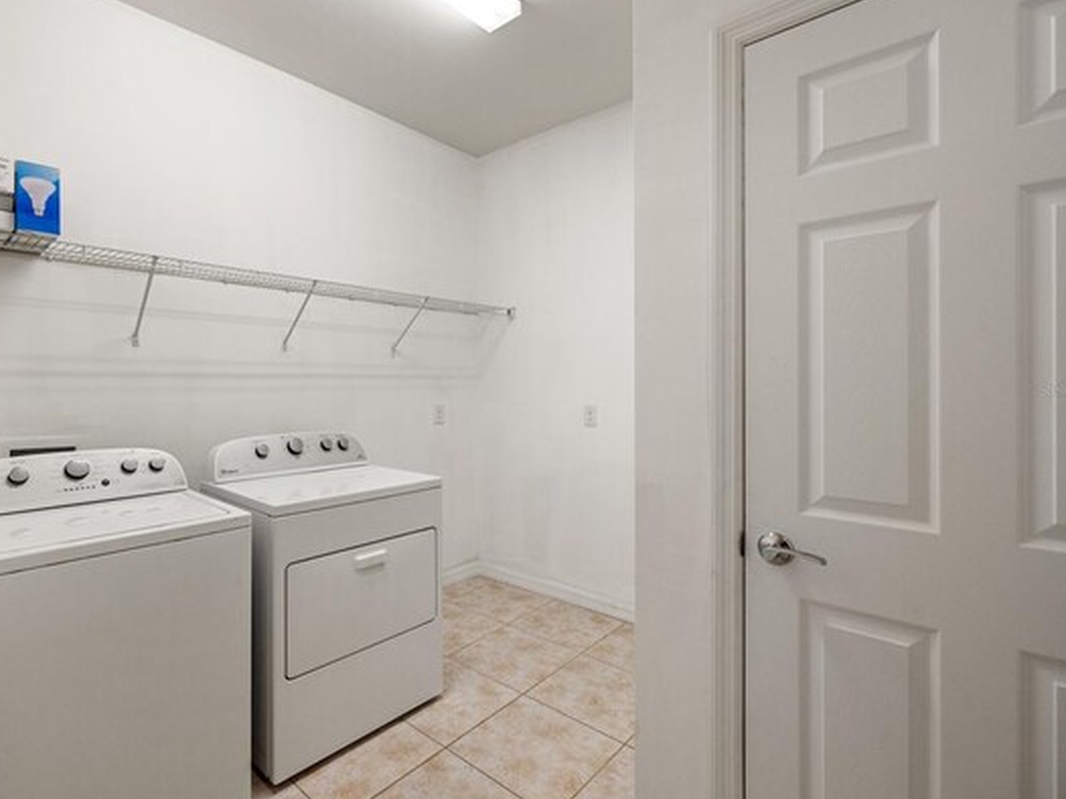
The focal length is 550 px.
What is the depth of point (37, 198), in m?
1.612
